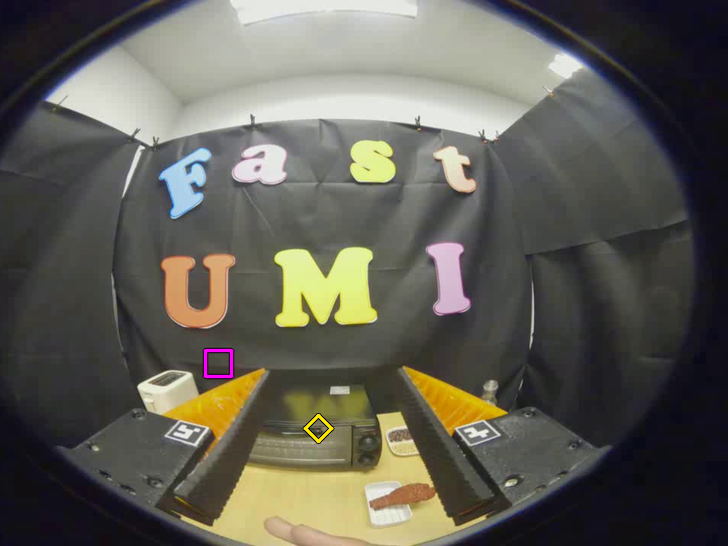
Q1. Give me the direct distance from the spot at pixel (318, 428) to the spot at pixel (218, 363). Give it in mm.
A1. 561 mm

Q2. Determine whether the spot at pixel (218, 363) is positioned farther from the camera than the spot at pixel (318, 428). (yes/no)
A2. yes

